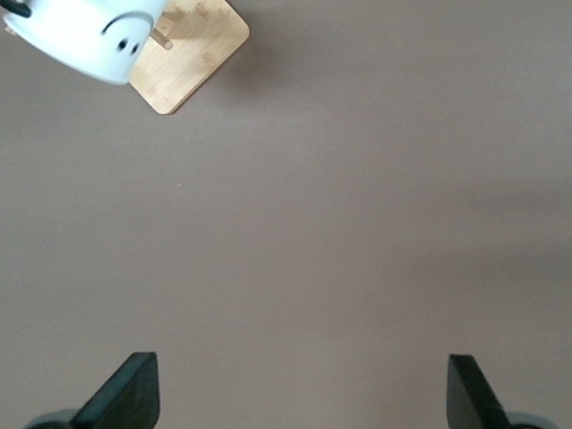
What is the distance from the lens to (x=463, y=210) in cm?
60.5

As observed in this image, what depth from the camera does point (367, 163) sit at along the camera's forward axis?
24.27 inches

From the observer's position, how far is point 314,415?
678 millimetres

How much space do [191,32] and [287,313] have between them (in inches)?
15.06

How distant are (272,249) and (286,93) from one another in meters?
0.20

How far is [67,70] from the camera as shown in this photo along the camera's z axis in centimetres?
66.5

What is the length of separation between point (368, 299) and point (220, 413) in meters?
0.26

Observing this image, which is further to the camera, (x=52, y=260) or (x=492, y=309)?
(x=52, y=260)

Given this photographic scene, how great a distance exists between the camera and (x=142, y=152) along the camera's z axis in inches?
26.12

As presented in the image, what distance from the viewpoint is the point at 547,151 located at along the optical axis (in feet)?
1.89

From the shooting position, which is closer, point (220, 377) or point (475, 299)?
point (475, 299)

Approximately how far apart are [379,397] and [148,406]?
567 mm

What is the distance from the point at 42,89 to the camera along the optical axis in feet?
2.21

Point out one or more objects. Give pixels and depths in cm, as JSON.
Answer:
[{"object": "cup", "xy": [84, 0], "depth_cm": 33.7}, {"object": "rack", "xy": [185, 43], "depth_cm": 62.3}]

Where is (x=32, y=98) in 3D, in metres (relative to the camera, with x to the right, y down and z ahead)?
(-0.336, -0.156, 0.678)

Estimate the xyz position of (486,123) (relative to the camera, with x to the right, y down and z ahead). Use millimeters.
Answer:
(249, -113, 584)

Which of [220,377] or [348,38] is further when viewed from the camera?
[220,377]

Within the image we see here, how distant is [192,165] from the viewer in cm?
65.5
